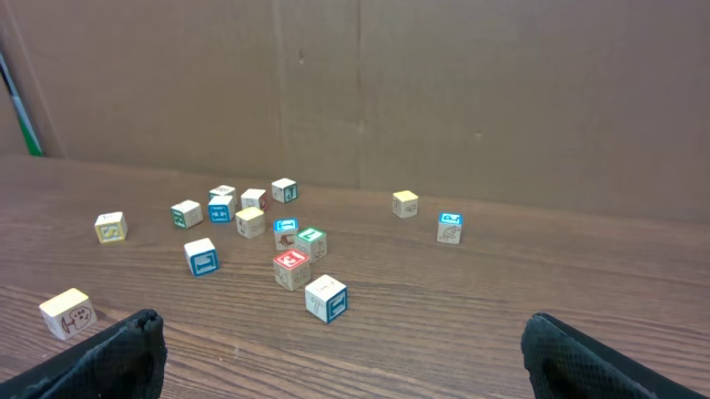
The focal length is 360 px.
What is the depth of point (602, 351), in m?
0.071
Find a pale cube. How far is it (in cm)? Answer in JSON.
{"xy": [201, 253], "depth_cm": 41.8}
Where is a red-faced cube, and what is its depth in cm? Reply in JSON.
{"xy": [292, 262], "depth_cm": 39.8}
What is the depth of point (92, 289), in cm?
40.3
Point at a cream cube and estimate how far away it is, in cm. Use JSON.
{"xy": [112, 227], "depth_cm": 49.0}
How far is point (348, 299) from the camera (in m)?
0.384
